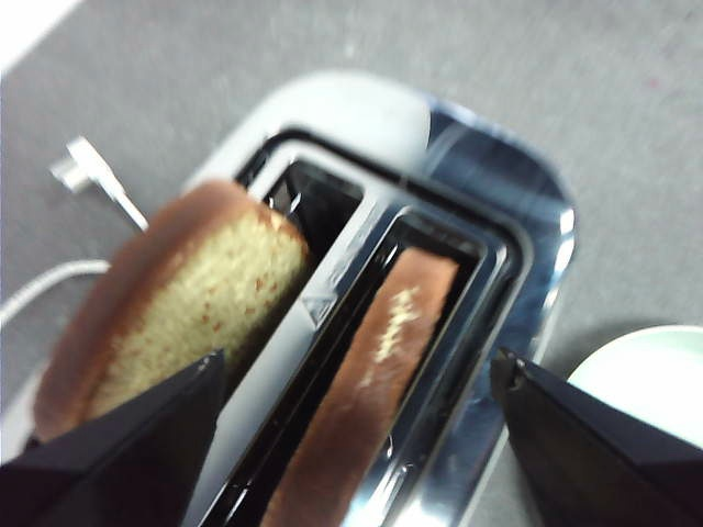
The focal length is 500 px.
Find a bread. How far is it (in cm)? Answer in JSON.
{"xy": [345, 436], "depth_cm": 13.1}
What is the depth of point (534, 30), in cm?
45.8
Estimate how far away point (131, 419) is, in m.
0.093
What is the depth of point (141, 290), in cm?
15.0
